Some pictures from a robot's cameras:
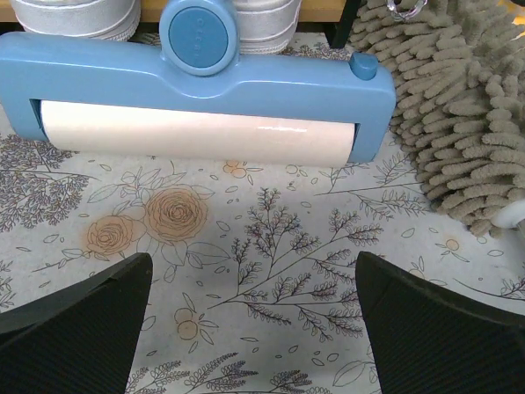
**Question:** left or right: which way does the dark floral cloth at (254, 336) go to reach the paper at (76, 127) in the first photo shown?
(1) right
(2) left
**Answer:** (2) left

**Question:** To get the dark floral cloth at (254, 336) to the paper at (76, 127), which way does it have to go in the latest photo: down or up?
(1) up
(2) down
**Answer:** (1) up

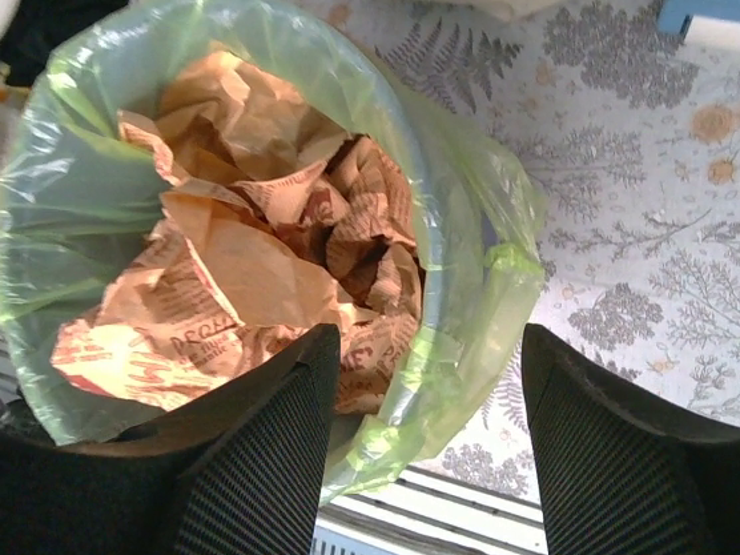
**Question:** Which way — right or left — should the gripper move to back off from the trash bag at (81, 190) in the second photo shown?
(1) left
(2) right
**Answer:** (2) right

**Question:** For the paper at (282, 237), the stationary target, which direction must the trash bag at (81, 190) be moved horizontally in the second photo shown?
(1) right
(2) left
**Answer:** (1) right

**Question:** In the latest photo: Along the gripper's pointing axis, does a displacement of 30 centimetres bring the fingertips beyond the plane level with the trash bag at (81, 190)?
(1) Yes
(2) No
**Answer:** (1) Yes

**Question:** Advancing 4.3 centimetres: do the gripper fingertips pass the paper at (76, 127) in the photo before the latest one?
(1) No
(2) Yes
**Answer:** (1) No

